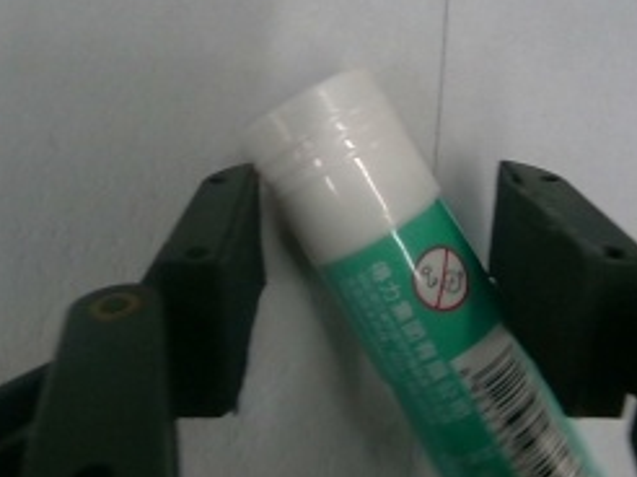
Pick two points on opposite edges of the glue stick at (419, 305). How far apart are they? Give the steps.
Real span ≈ 2.4 cm
Edges: (359, 340), (483, 270)
Apparent span = √((483 - 359)² + (340 - 270)²) = 142 px
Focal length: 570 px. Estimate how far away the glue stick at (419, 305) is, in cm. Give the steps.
Depth = focal length × real span / apparent span = 570 × 2.4 / 142 = 9.6 cm
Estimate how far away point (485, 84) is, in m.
0.116
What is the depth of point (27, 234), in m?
0.106
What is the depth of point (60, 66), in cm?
10.8
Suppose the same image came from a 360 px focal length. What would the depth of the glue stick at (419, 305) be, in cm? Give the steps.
Depth = focal length × real span / apparent span = 360 × 2.4 / 142 = 6.1 cm
